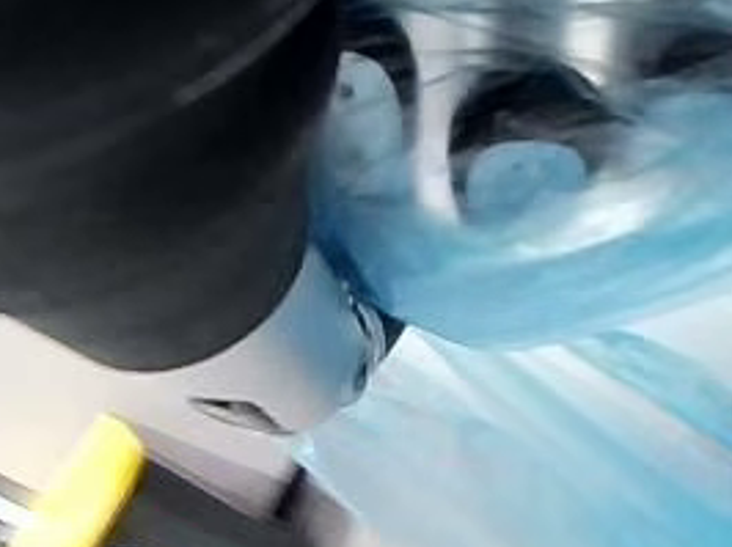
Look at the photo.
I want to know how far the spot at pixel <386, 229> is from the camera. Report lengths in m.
Depth: 0.105 meters.
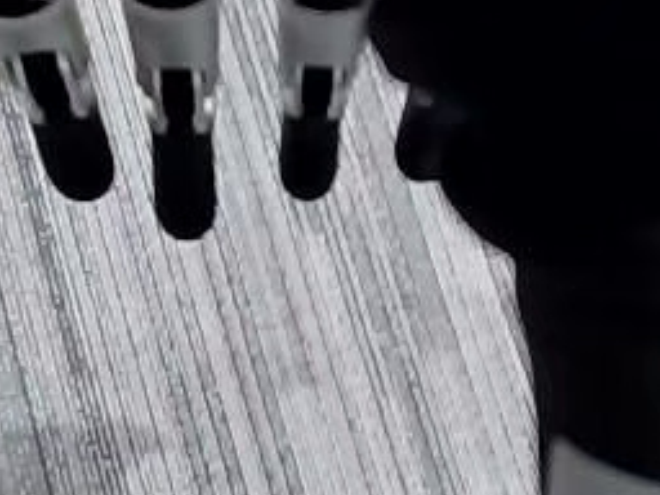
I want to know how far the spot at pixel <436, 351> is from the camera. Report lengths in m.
Depth: 0.485 meters.
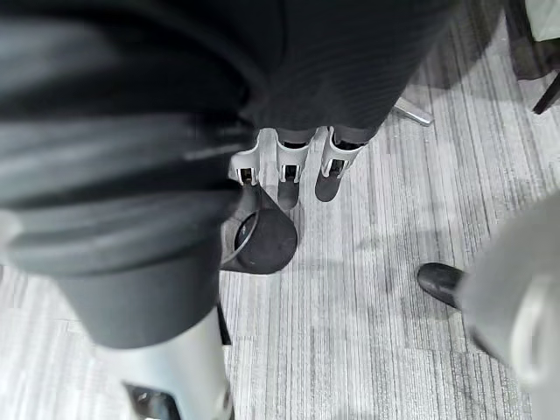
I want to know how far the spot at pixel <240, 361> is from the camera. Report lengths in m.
Depth: 0.636 meters.
